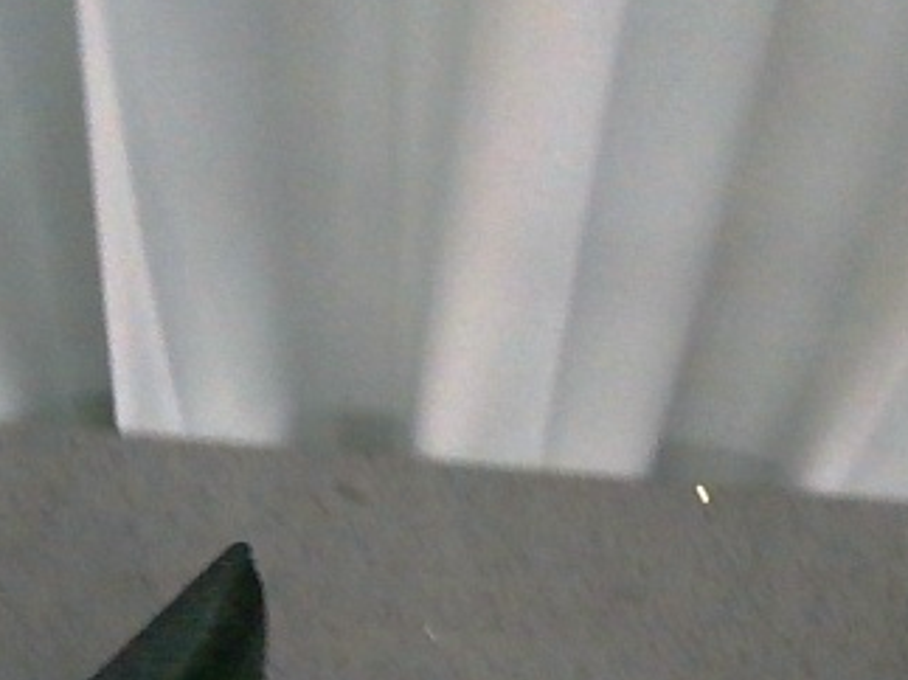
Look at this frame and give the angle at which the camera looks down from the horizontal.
35 degrees.

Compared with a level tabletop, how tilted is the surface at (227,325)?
85 degrees.

